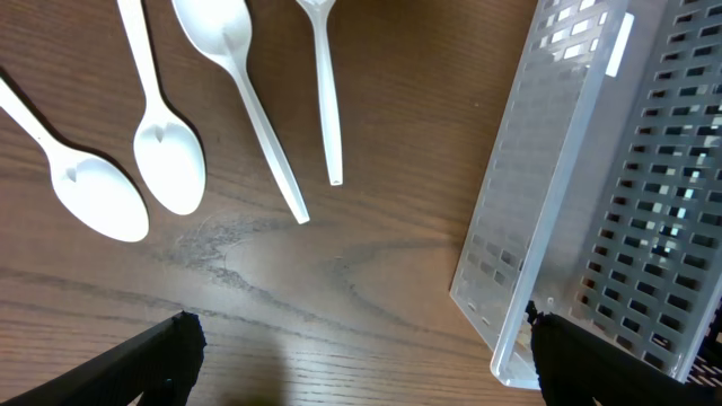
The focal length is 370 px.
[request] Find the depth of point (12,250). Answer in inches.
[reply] 8.5 inches
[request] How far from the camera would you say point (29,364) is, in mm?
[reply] 229 millimetres
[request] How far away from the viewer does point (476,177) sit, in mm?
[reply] 267 millimetres
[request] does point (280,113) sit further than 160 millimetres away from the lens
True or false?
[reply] true
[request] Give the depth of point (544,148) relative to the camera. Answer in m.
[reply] 0.202 metres
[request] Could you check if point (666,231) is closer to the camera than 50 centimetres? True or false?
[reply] true
